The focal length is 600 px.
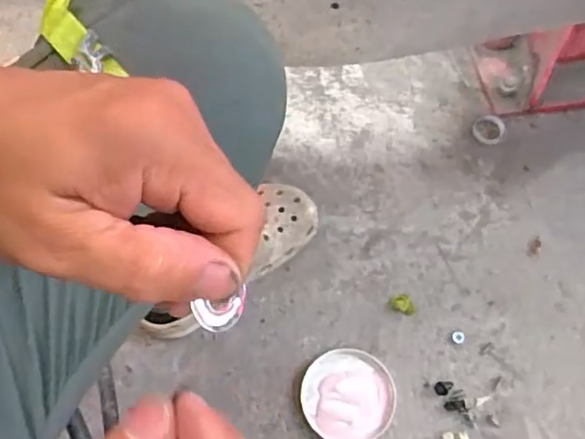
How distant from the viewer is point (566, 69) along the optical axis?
0.883 metres

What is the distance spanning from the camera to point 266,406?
0.690 metres

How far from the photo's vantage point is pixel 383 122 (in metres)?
0.862

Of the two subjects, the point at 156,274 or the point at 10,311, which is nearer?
the point at 156,274

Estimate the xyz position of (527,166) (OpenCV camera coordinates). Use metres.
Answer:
(0.332, -0.074, 0.847)

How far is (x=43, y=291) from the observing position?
0.321m

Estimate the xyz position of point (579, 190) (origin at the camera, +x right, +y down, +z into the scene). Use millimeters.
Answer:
(397, -40, 833)

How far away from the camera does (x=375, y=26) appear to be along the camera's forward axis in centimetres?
64.3

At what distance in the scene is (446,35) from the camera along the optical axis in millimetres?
681

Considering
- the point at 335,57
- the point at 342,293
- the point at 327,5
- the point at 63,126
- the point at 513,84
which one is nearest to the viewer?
the point at 63,126

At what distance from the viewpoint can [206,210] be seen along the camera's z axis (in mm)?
183

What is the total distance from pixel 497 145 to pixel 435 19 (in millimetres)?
262

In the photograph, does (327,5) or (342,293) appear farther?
(342,293)

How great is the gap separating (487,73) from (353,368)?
477 mm

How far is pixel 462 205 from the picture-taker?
811 mm

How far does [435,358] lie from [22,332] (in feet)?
1.719

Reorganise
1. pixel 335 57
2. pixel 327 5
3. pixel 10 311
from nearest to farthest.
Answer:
pixel 10 311 → pixel 327 5 → pixel 335 57

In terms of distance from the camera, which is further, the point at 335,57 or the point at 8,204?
the point at 335,57

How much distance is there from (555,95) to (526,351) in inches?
15.28

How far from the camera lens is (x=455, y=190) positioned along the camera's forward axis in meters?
0.820

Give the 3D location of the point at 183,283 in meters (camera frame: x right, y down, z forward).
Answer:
(-0.033, 0.019, 0.180)

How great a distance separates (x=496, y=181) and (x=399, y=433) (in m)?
0.366

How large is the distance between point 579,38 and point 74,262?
0.874 meters
